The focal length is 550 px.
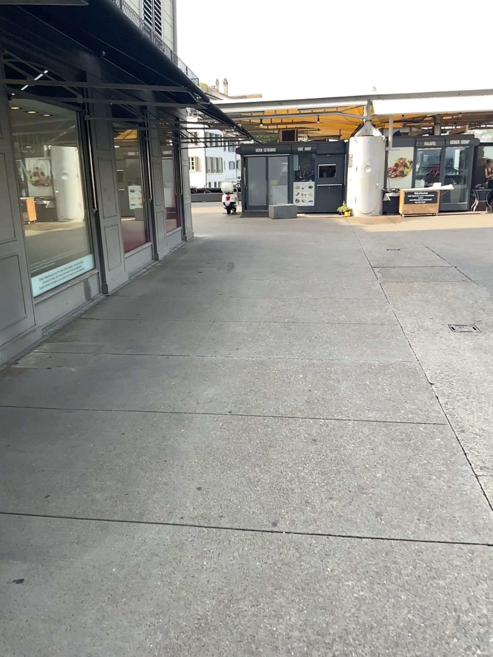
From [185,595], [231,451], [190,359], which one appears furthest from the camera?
[190,359]

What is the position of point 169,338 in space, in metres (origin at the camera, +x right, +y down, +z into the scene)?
(-0.69, 0.16, 4.99)

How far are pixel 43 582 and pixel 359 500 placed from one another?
4.49ft

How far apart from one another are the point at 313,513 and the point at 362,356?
2193 millimetres

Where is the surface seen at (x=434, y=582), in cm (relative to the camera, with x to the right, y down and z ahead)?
(69, 95, 200)

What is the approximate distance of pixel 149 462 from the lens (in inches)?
113

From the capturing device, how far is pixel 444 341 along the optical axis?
15.8 feet

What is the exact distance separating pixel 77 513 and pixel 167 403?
1242 millimetres

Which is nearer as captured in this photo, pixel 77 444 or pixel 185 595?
pixel 185 595

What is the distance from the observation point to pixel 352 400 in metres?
3.62

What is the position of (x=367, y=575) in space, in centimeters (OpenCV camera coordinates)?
(45, 95, 204)

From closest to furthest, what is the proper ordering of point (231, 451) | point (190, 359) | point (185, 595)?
1. point (185, 595)
2. point (231, 451)
3. point (190, 359)

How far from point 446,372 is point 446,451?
129 centimetres

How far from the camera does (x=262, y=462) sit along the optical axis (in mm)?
2865

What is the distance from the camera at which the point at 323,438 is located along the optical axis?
310 centimetres

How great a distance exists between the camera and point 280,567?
6.85 feet

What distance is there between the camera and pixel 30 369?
4.32 meters

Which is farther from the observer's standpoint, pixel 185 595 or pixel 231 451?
pixel 231 451

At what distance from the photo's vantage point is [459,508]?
2.43m

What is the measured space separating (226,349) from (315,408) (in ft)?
4.45

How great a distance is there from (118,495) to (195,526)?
0.45 meters

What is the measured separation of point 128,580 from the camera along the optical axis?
204cm
